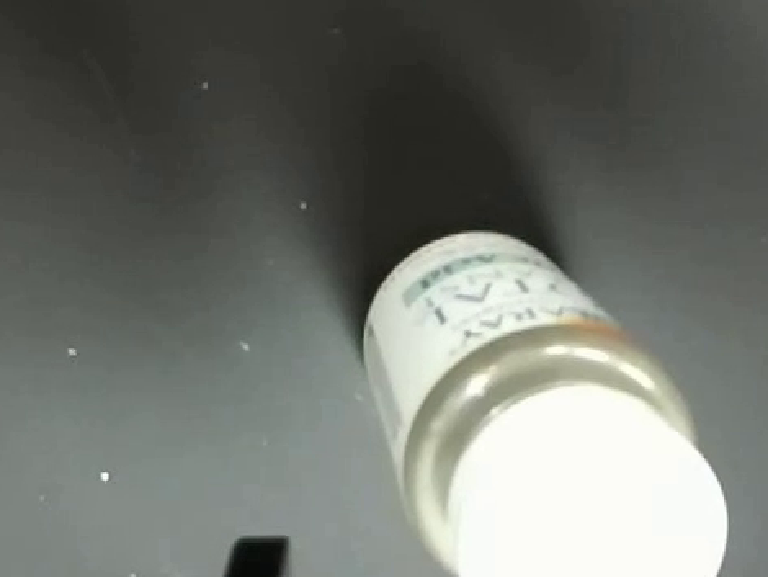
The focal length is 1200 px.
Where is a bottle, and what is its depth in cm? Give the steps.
Pixel: (561, 491)
Edges: (422, 536), (651, 357)
Apparent span = sqrt((651 - 422)^2 + (536 - 357)^2) = 291 px
True span: about 4.7 cm
Distance from the camera = focal length * true span / apparent span = 1200 * 4.7 / 291 = 19.4 cm
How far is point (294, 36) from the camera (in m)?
0.250
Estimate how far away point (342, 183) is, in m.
0.262
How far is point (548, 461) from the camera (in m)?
0.177
